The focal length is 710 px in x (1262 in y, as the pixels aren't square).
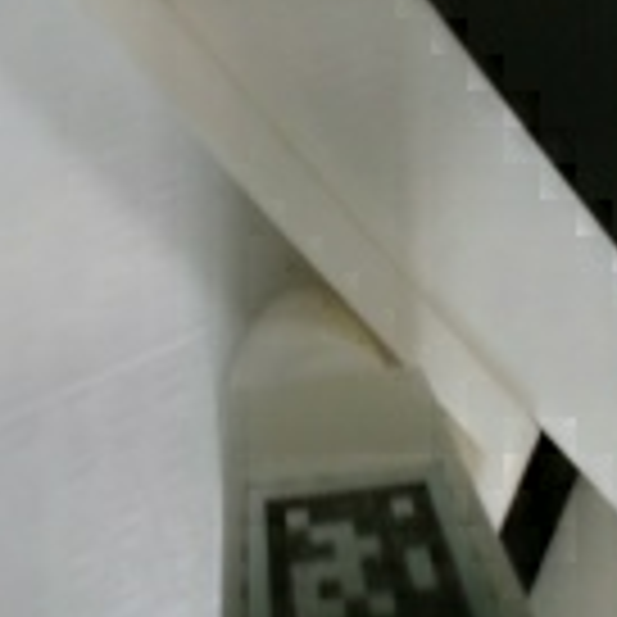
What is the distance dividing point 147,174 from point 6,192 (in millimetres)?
23

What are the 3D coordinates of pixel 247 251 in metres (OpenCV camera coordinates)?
(-0.011, -0.006, 0.129)

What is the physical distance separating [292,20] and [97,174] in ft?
0.138

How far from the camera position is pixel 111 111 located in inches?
4.82

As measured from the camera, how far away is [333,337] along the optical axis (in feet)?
0.354

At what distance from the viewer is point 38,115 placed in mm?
121

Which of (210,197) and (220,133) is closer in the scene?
(220,133)

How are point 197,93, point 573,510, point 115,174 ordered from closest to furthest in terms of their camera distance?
point 197,93 < point 115,174 < point 573,510

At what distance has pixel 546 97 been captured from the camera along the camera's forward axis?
0.136 metres

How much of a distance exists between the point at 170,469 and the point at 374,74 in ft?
0.191

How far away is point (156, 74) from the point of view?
0.324ft

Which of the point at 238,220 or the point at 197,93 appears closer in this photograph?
the point at 197,93

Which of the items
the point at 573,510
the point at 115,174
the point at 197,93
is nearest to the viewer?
the point at 197,93

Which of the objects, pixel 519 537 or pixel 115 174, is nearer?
pixel 115 174

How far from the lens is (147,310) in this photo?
128mm

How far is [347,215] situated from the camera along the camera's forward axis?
0.347ft

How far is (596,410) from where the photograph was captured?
117 millimetres

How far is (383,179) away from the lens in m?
0.106

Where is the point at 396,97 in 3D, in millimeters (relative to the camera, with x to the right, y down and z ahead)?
(13, -17, 104)

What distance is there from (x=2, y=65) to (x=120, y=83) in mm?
18

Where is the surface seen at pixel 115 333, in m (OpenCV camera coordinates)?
(-0.034, 0.003, 0.128)

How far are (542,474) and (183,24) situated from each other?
0.303 ft
